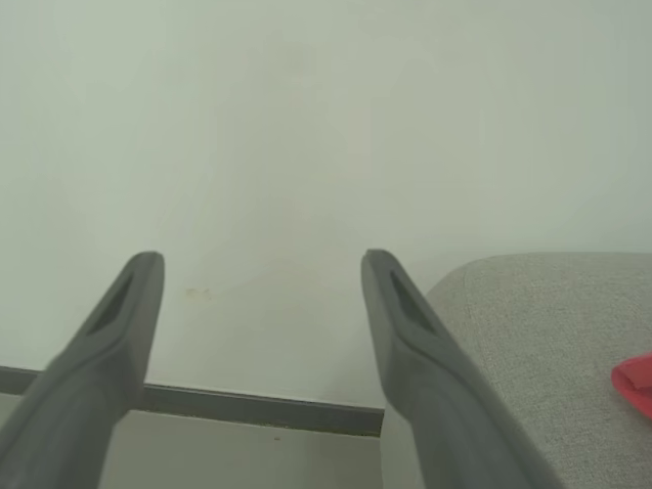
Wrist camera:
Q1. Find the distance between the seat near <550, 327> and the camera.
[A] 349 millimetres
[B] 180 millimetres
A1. [A] 349 millimetres

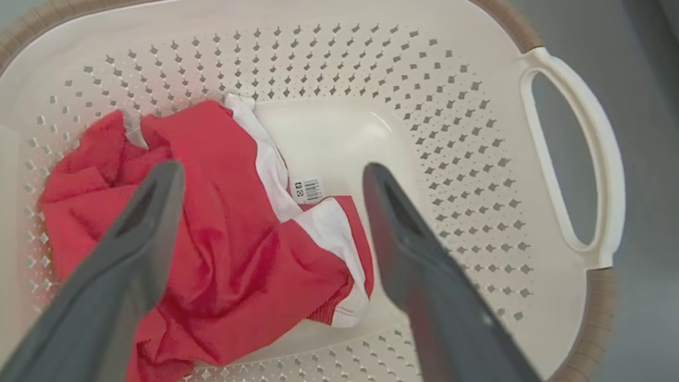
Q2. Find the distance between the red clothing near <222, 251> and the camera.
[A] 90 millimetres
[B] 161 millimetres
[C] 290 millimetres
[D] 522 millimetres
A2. [C] 290 millimetres

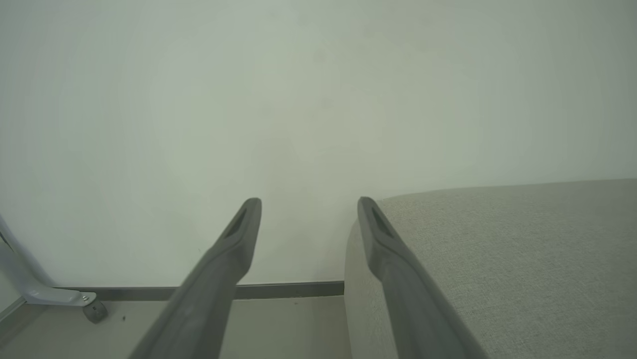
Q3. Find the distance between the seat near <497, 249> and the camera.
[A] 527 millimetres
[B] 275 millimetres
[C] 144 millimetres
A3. [B] 275 millimetres

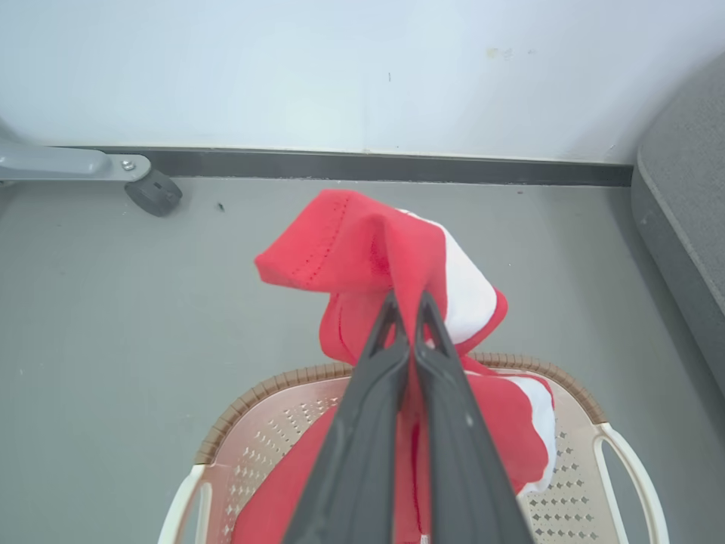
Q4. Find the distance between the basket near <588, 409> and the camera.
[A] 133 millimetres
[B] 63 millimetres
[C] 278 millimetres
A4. [C] 278 millimetres

